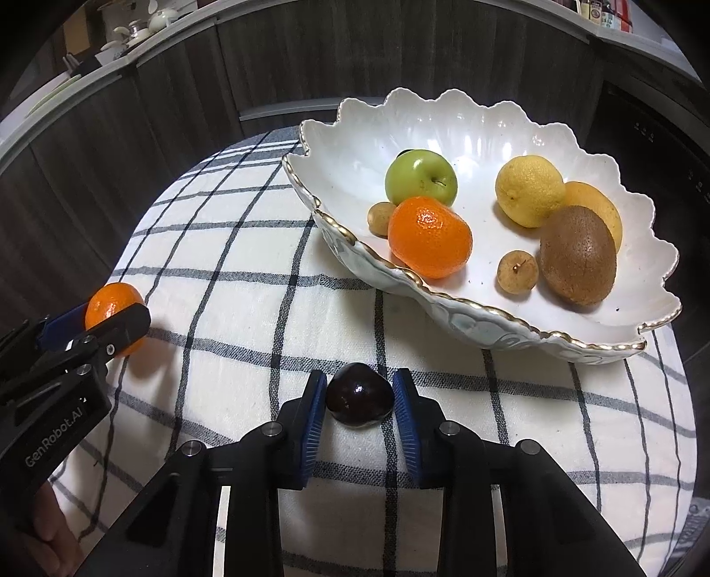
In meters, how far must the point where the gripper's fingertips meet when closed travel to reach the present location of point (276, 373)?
0.046

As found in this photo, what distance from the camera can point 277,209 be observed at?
0.217 meters

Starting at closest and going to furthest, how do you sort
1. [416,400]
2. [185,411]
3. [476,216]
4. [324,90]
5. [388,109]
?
[416,400] < [185,411] < [476,216] < [388,109] < [324,90]

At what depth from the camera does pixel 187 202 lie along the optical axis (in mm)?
242

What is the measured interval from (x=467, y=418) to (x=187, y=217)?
0.287 metres

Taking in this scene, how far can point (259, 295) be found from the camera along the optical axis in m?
0.168

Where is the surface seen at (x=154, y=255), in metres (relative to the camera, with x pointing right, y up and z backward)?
(-0.189, 0.047, -0.199)

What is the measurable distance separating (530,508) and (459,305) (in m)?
0.061

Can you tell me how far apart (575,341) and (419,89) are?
71.0cm

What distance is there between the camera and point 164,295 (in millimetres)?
172

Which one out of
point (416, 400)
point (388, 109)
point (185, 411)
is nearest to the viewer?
point (416, 400)

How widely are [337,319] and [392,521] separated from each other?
11.2cm

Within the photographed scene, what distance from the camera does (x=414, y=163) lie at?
0.151 meters

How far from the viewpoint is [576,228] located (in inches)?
4.59

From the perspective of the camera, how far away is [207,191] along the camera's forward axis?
0.249m

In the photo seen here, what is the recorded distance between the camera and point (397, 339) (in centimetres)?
14.7

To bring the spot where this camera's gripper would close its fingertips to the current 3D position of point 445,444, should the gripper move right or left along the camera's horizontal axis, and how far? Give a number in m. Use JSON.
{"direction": "right", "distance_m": 0.025}

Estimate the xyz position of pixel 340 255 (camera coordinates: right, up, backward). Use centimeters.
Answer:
(-0.8, 2.2, -11.9)

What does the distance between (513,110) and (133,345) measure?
0.386 meters

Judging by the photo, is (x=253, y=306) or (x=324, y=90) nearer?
(x=253, y=306)

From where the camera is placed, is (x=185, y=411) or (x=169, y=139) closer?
(x=185, y=411)

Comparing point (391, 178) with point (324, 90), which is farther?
point (324, 90)

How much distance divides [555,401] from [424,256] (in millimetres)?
112

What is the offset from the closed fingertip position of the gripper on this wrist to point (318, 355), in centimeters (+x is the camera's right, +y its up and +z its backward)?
(-2.3, 1.0, -1.5)

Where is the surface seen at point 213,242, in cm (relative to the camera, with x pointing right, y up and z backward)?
(-12.0, 5.3, -20.0)

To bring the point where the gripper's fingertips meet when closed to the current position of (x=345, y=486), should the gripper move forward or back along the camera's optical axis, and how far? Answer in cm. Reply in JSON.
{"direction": "back", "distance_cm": 2.3}

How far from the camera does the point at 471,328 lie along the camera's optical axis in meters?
0.087
